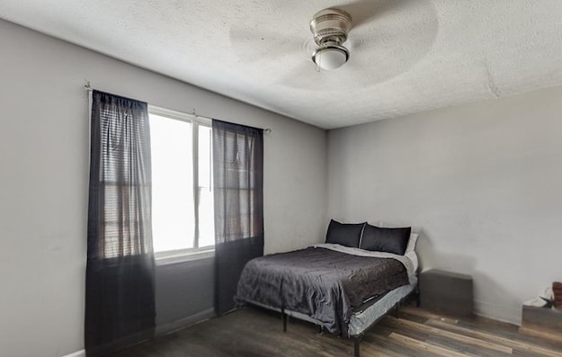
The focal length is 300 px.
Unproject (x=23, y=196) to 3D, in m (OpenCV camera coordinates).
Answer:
(-1.78, 0.12, 2.07)

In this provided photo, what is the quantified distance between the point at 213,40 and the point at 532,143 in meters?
3.47

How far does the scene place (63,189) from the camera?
2.26 meters

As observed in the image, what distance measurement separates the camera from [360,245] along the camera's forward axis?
411 centimetres

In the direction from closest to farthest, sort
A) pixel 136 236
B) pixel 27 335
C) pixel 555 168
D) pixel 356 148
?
pixel 27 335, pixel 136 236, pixel 555 168, pixel 356 148

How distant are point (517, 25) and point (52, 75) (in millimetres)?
3320

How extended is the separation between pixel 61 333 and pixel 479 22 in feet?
12.0

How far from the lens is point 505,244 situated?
3374mm

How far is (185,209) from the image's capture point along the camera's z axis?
308 centimetres

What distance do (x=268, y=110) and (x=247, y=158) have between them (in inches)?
31.9

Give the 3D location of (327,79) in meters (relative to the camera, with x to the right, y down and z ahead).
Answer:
(0.46, -0.97, 2.92)

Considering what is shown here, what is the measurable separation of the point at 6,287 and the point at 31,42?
1.70 meters

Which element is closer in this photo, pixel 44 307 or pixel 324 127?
pixel 44 307

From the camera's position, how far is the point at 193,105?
3.18 metres

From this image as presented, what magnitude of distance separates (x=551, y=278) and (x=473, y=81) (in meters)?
2.18

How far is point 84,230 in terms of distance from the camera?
2.36m

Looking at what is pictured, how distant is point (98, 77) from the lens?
2.48m

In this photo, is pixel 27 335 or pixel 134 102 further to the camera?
pixel 134 102

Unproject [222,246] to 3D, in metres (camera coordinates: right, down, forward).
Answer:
(-0.64, 0.75, 3.29)

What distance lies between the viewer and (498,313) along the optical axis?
334 centimetres

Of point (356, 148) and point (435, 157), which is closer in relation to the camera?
point (435, 157)

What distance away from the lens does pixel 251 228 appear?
3.62 metres

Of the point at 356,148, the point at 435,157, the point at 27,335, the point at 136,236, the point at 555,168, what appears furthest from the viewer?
the point at 356,148
